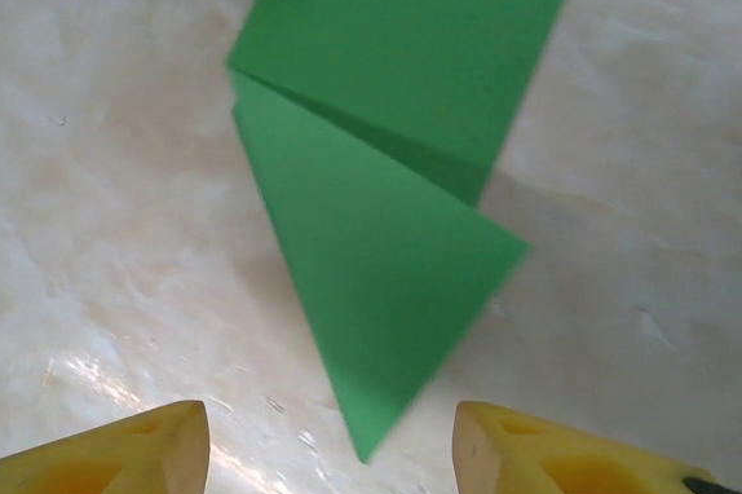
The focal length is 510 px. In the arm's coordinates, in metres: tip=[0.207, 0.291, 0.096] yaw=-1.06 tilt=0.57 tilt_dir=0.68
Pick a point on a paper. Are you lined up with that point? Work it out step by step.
Paper: at (381, 74)
Spot straight below the gripper: (357, 362)
Offset right in the image ≈ 0.011 m
Offset up in the image ≈ 0.102 m
Image right, in the arm's axes = (cos(yaw), sin(yaw)) = (cos(-1.06), sin(-1.06)) = (0.489, -0.872)
Image up, in the arm's axes = (-sin(yaw), cos(yaw)) = (0.872, 0.489)
Move = offset right × image right + offset up × image up = 0.011 × (0.489, -0.872) + 0.102 × (0.872, 0.489) = (0.094, 0.040) m
New position = tip + move = (0.207, 0.291) + (0.094, 0.040) = (0.301, 0.331) m
Length of the move = √(0.094² + 0.040²) = 0.102 m
Lined up (within 0.02 m)? 0.102 ≥ 0.02, so no
